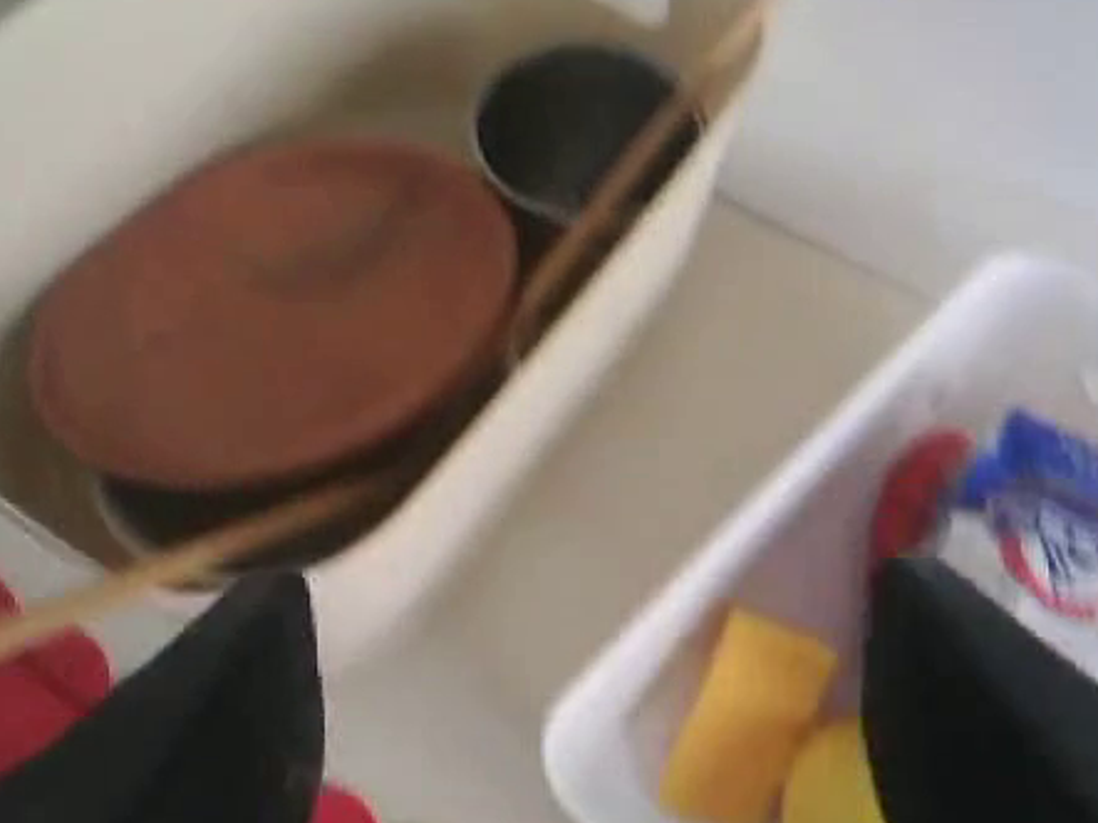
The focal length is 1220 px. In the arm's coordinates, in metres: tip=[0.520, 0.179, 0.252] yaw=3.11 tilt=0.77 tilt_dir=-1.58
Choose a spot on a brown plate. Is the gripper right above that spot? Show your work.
Brown plate: at (271, 296)
Spot straight below the gripper: (573, 767)
Gap right in the image ≈ -0.095 m
Gap up in the image ≈ 0.137 m
Image right, in the arm's axes = (cos(yaw), sin(yaw)) = (cos(3.11), sin(3.11)) = (-1.000, 0.032)
Image up, in the arm's axes = (-sin(yaw), cos(yaw)) = (-0.032, -1.000)
Move = gap right * image right + gap up * image up = -0.095 * (-1.000, 0.032) + 0.137 * (-0.032, -1.000) = (0.091, -0.140) m
Goal = tip + move = (0.520, 0.179) + (0.091, -0.140) = (0.611, 0.039) m
Distance to move = sqrt(0.091^2 + (-0.140)^2) = 0.167 m
Lined up (within 0.02 m)? 0.167 >= 0.02, so no
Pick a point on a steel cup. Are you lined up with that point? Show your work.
Steel cup: at (576, 125)
Spot straight below the gripper: (573, 767)
Gap right in the image ≈ -0.001 m
Gap up in the image ≈ 0.199 m
Image right, in the arm's axes = (cos(yaw), sin(yaw)) = (cos(3.11), sin(3.11)) = (-1.000, 0.032)
Image up, in the arm's axes = (-sin(yaw), cos(yaw)) = (-0.032, -1.000)
Move = gap right * image right + gap up * image up = -0.001 * (-1.000, 0.032) + 0.199 * (-0.032, -1.000) = (-0.005, -0.199) m
Goal = tip + move = (0.520, 0.179) + (-0.005, -0.199) = (0.515, -0.020) m
Distance to move = sqrt((-0.005)^2 + (-0.199)^2) = 0.199 m
Lined up (within 0.02 m)? 0.199 >= 0.02, so no
